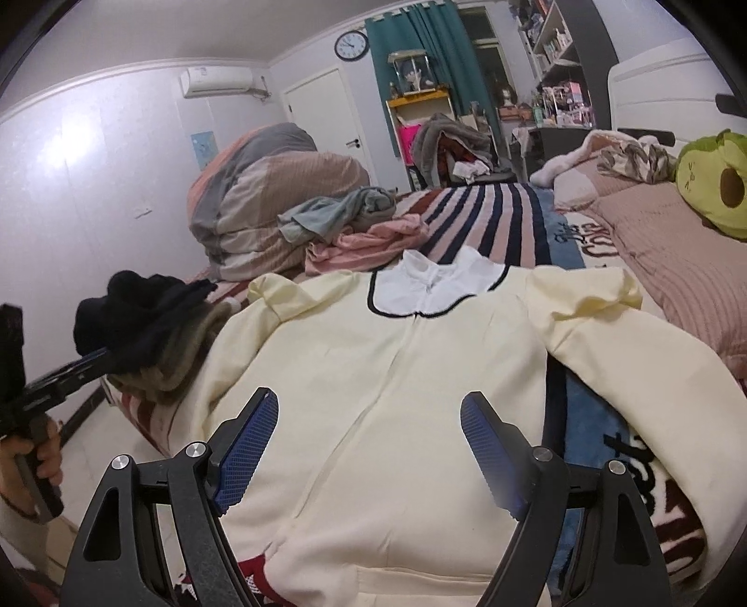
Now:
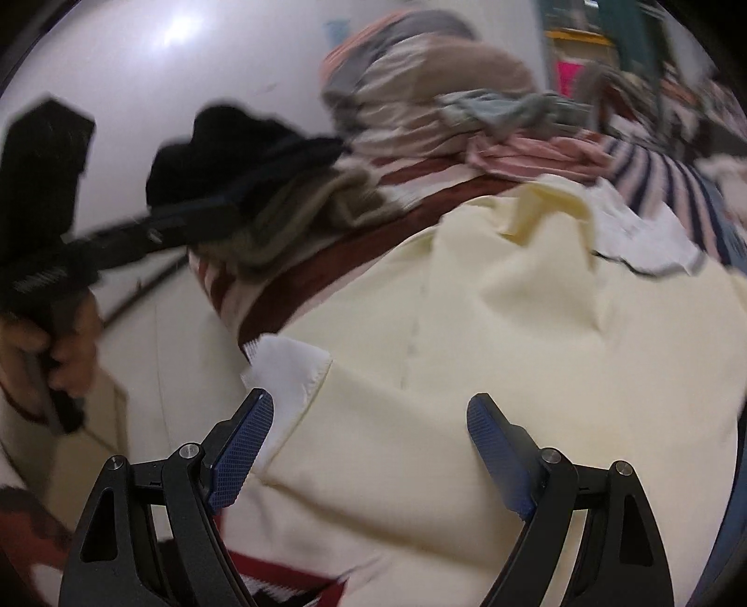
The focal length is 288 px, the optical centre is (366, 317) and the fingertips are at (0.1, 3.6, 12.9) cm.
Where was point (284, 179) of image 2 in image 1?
[175, 325]
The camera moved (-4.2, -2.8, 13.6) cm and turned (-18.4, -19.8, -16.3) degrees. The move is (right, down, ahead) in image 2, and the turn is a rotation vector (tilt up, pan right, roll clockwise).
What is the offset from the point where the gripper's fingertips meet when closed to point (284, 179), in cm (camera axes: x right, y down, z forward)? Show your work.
Match in image 1: (175, 325)
Lens distortion: too large to triangulate
Depth by eye ≈ 26.4 cm
Right of the camera ≈ -8.4 cm
Down from the camera ≈ -14.2 cm
Offset = (right, down, depth) - fingertips = (-8.4, -14.2, 26.4) - (0.1, 3.6, 12.9) = (-8.5, -17.8, 13.5) cm
Is that point where the fingertips would close? no
